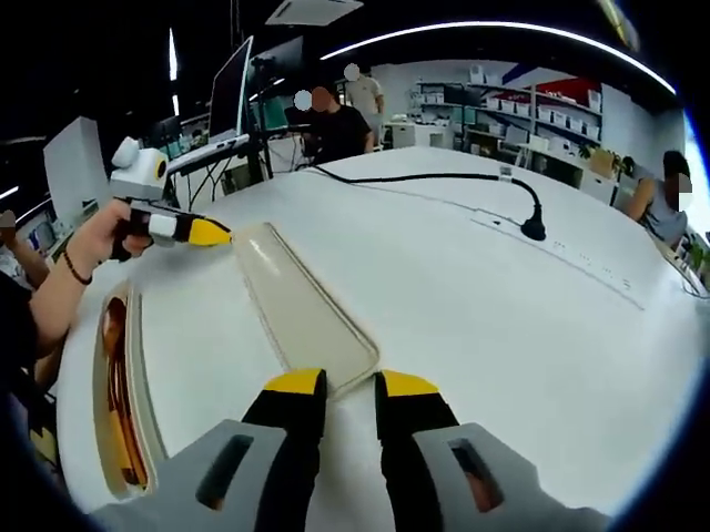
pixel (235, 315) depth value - 6.6 inches
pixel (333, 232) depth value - 10.4 inches
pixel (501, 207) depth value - 12.0 inches
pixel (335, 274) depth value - 7.9 inches
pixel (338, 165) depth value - 22.0 inches
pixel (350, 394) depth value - 4.5 inches
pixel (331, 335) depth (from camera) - 5.8 inches
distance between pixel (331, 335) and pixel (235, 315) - 3.2 inches
